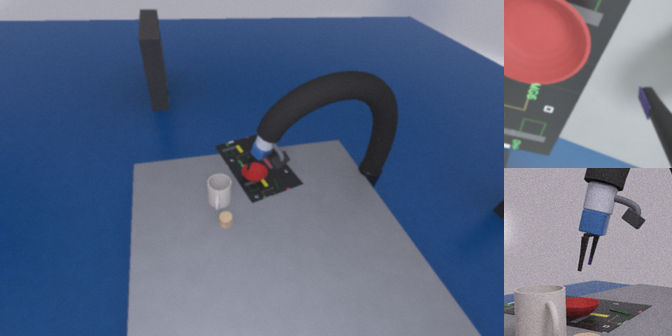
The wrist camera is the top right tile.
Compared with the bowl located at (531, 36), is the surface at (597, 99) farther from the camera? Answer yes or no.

Yes.

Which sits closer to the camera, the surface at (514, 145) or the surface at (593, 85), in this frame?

The surface at (593, 85).

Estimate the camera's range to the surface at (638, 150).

15 inches.

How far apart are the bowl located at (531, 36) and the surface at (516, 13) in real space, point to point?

1 inch.

